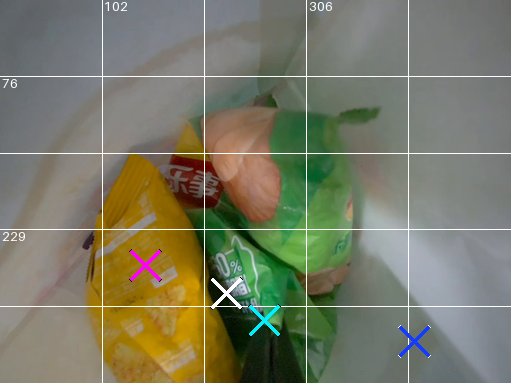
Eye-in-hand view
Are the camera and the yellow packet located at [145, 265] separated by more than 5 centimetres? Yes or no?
Yes
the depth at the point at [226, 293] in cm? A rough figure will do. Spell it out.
Eleven centimetres
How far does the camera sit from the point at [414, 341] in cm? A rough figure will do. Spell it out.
Fourteen centimetres
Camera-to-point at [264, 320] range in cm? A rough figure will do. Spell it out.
Eight centimetres
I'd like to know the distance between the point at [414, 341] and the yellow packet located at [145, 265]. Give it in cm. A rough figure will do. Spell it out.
Eighteen centimetres
